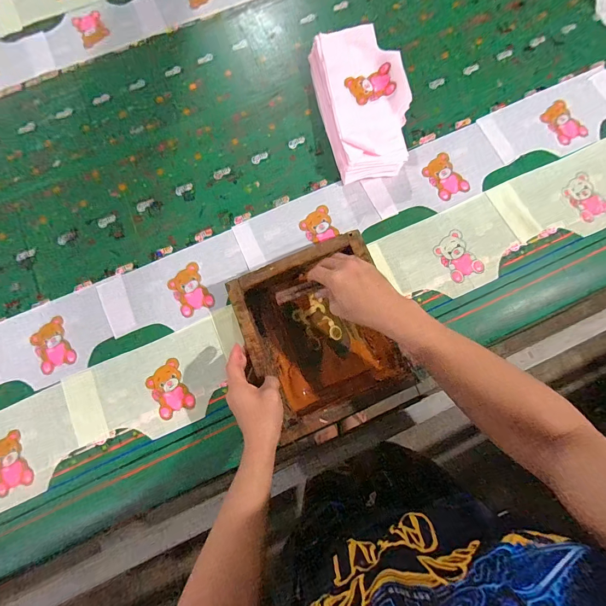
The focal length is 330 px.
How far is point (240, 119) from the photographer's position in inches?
25.47

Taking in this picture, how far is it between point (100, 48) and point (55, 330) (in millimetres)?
576

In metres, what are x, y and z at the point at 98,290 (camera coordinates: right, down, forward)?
(-0.355, -0.021, 0.579)

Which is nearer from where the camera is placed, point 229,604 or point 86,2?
point 229,604

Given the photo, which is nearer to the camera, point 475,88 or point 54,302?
point 54,302

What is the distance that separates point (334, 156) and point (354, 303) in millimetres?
342

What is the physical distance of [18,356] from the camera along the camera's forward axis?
56.2 cm

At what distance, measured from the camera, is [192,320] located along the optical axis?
22.56 inches

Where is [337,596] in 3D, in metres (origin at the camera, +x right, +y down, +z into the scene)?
(0.035, 0.297, 0.338)

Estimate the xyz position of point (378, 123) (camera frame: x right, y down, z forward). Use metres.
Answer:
(0.134, -0.320, 0.593)

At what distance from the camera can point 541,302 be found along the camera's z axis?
56.8 centimetres

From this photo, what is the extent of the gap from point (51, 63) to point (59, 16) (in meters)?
0.122

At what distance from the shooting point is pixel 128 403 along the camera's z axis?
1.786 ft

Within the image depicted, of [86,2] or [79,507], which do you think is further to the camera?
[86,2]

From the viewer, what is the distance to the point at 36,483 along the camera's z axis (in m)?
0.518

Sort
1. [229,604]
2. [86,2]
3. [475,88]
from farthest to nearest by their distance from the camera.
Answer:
[86,2] → [475,88] → [229,604]

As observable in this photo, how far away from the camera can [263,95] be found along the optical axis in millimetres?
657

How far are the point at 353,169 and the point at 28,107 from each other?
65.9 centimetres

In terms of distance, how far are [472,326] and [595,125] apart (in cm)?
44.4

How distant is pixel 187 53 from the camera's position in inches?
26.58

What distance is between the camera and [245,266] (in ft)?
1.927

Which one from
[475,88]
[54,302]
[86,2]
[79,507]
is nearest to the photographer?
[79,507]

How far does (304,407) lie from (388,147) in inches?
18.19
